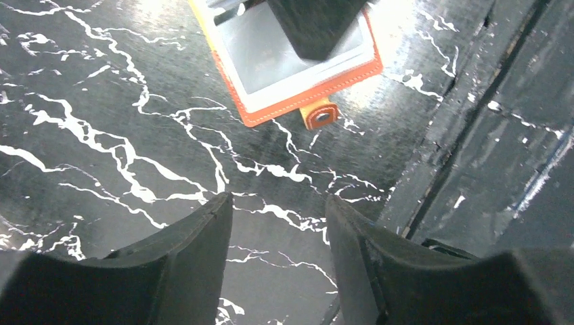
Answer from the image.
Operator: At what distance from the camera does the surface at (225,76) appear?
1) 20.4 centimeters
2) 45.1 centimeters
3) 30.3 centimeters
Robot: 1
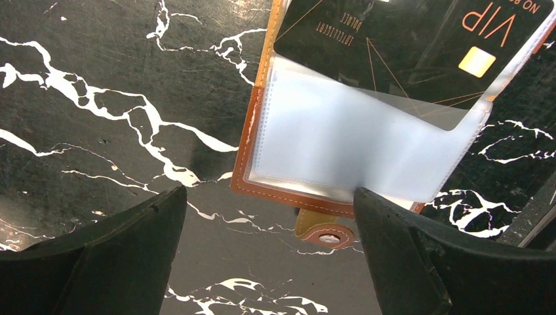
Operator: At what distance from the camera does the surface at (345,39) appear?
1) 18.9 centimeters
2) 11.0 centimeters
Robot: 2
